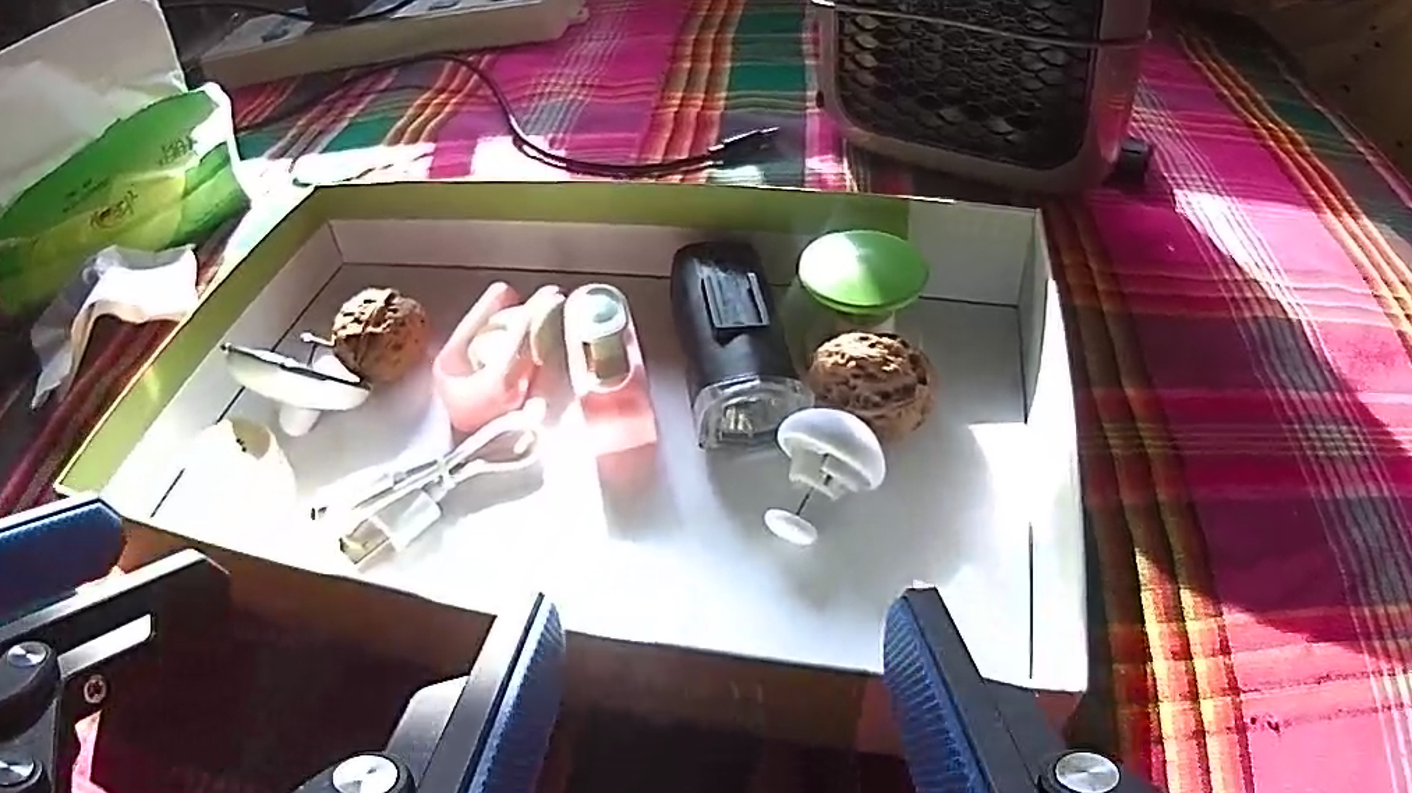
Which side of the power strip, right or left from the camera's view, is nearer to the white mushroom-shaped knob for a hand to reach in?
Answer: Right
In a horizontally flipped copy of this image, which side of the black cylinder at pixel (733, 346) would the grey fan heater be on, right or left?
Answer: Left
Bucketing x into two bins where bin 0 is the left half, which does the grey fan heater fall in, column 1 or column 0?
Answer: Column 1
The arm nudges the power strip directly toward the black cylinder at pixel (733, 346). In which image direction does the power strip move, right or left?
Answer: Right
